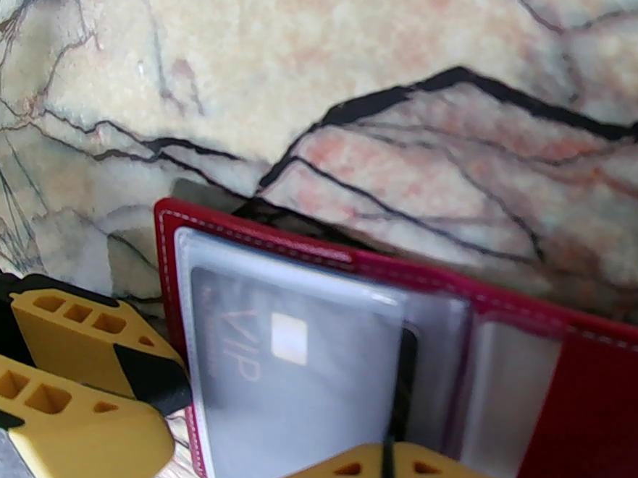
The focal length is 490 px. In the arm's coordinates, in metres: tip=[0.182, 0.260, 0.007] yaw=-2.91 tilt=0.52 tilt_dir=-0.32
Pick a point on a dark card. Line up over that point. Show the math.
Dark card: pixel (400, 387)
Going straight down, the gripper lands at: (409, 415)
Gap right in the picture ≈ -0.003 m
Gap up in the picture ≈ 0.007 m
Picture right, in the arm's axes = (cos(yaw), sin(yaw)) = (cos(-2.91), sin(-2.91)) = (-0.973, -0.230)
Picture up, in the arm's axes = (-sin(yaw), cos(yaw)) = (0.230, -0.973)
Move = gap right · picture right + gap up · picture up = -0.003 · (-0.973, -0.230) + 0.007 · (0.230, -0.973) = (0.005, -0.006) m
Goal = tip + move = (0.182, 0.260) + (0.005, -0.006) = (0.187, 0.254) m
Length of the move = √(0.005² + (-0.006)²) = 0.008 m
Lined up before moving (within 0.02 m)? 0.008 < 0.02, so yes
